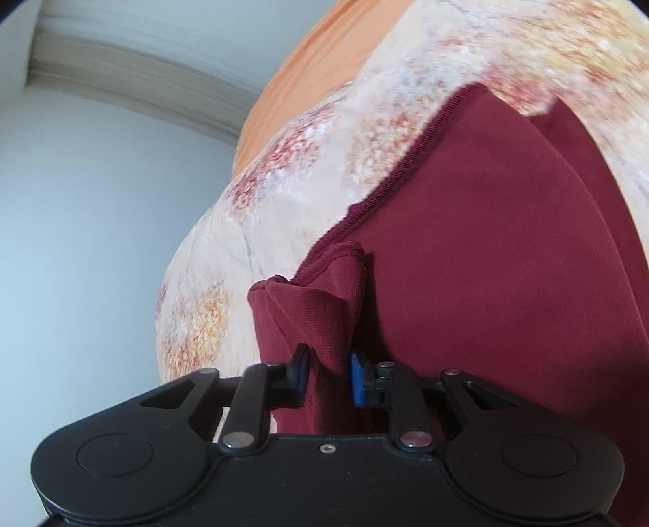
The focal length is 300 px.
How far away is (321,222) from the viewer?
0.858ft

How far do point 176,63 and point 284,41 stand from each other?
0.812 m

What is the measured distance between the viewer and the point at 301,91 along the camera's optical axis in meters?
0.717

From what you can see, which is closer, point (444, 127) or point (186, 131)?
point (444, 127)

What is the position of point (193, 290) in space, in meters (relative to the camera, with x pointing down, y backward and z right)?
(0.019, -0.478, -0.227)

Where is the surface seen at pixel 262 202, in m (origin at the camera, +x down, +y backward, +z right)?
(-0.089, -0.336, -0.075)

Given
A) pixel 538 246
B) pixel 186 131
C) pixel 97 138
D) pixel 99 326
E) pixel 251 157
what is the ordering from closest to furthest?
pixel 538 246, pixel 251 157, pixel 99 326, pixel 97 138, pixel 186 131

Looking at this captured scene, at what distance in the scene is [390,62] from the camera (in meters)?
0.245

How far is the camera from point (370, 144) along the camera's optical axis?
22.7 centimetres

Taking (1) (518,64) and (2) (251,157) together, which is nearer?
(1) (518,64)

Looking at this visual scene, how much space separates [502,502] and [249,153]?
41.18 inches

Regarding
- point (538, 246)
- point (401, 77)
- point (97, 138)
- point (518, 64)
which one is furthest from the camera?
point (97, 138)

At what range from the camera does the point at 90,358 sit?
1.074 meters

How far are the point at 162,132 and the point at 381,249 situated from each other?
7.914 ft

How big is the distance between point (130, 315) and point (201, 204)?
91.6cm

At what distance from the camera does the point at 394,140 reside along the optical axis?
209 mm

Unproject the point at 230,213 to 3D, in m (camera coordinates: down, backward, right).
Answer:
(-0.093, -0.406, -0.137)

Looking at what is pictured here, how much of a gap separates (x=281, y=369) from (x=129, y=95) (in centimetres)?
265.6

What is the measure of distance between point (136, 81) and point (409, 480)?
103.92 inches

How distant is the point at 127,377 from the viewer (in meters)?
1.161

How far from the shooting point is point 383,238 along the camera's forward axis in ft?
0.589

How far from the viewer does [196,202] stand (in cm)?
185.9

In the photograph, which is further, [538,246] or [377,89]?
[377,89]
